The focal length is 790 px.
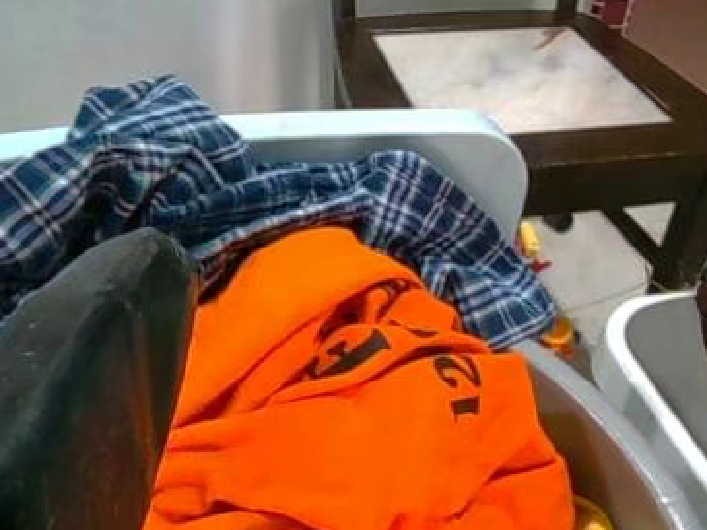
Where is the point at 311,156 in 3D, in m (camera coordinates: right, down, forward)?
(-0.020, -0.053, 0.379)

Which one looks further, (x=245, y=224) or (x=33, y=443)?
(x=245, y=224)

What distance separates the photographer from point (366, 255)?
29.8 cm

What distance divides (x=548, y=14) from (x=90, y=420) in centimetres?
107.2

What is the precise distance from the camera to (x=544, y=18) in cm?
103.5

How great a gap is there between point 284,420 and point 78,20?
3.103 feet

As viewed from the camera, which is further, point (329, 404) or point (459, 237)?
point (459, 237)

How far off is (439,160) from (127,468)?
334 mm

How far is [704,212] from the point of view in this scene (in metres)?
0.841

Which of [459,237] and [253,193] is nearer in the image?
[253,193]

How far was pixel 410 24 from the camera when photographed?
1.002 metres

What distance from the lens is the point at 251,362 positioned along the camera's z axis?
231mm

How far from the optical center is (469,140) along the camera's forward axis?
399 millimetres

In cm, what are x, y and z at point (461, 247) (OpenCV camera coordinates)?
(5.3, -0.9, 37.9)

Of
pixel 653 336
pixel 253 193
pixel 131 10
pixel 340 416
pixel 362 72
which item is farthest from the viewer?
pixel 131 10

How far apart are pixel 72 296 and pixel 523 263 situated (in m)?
0.327

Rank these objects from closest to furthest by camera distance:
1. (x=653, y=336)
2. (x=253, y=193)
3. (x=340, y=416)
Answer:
(x=340, y=416) < (x=253, y=193) < (x=653, y=336)

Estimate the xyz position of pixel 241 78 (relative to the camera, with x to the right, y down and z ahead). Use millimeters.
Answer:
(-160, -272, 1138)

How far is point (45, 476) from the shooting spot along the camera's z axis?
0.063 metres

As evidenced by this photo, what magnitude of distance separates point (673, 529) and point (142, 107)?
0.268 m

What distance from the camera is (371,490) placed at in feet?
0.775

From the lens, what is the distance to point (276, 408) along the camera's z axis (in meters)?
0.232

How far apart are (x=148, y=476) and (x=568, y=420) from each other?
0.898 ft
